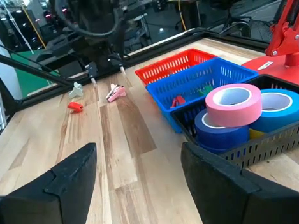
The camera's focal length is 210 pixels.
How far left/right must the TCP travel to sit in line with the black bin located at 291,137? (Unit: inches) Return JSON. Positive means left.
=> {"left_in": -7}
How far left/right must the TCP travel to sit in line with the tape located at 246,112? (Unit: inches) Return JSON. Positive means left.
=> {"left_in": -5}
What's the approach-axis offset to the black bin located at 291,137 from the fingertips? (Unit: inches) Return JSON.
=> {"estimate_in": 4}
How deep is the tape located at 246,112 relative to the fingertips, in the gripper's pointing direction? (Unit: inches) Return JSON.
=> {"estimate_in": 5}
